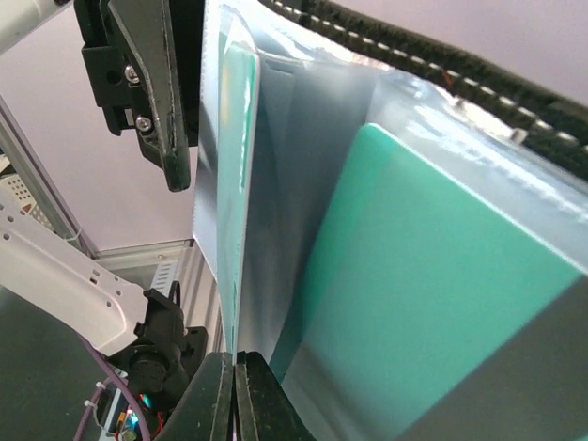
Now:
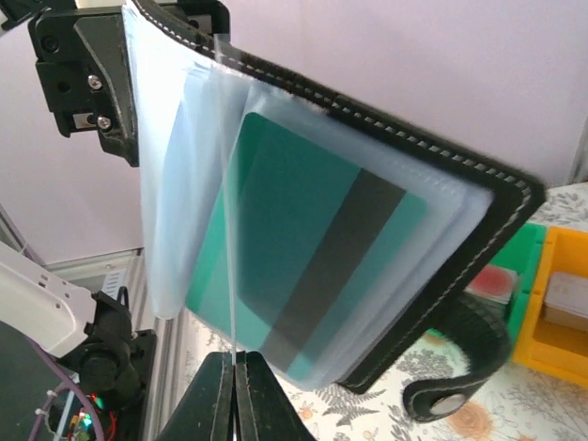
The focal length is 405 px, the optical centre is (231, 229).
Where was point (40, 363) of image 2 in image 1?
[90, 355]
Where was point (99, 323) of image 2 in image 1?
[149, 324]
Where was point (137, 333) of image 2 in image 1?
[188, 330]
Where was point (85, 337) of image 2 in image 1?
[134, 338]
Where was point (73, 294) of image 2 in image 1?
[125, 292]
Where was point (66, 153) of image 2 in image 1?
[122, 139]
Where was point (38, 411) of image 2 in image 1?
[86, 402]
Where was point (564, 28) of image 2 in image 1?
out of view
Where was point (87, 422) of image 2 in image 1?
[134, 421]
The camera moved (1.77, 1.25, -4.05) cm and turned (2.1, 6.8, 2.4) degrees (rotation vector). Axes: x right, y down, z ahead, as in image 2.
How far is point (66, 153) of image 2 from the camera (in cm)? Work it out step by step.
Match in image 1: (122, 139)
Lens distortion: small
With the camera's turn undone = (122, 139) rotated by (-2.1, -6.8, -2.4) degrees = (66, 157)
Shift in y = 157 - 153 = 4 px, too small to triangulate
Estimated depth: about 66.3 cm
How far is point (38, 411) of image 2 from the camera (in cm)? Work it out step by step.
Match in image 1: (86, 402)
Lens distortion: small
With the camera's turn undone = (86, 402) rotated by (-2.1, -6.8, -2.4) degrees = (34, 437)
Shift in y = 437 - 411 = 26 px
Pixels from centre = 437 - 229 = 208 px
Depth = (focal length * move down - pixels from centre * move ahead) / shift = (405 * 1.25 - 208 * (-4.05)) / 26 = (506.25 - (-842.4)) / 26 = 1348.65 / 26 = 51.9 cm
